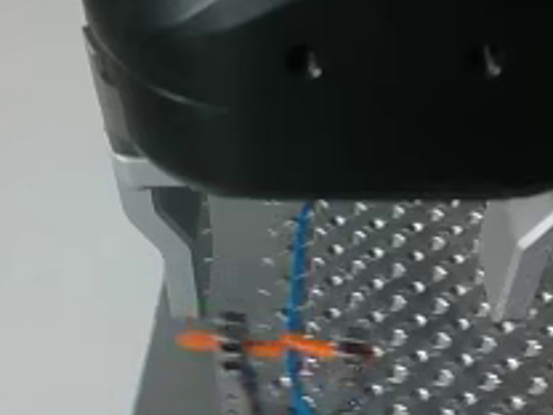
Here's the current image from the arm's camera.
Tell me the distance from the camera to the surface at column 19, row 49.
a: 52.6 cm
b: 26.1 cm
a

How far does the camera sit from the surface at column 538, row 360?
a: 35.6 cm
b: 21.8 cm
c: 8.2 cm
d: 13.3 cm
a

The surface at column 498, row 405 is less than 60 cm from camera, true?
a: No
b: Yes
b

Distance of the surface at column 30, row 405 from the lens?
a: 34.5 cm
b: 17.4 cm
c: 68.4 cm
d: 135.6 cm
a

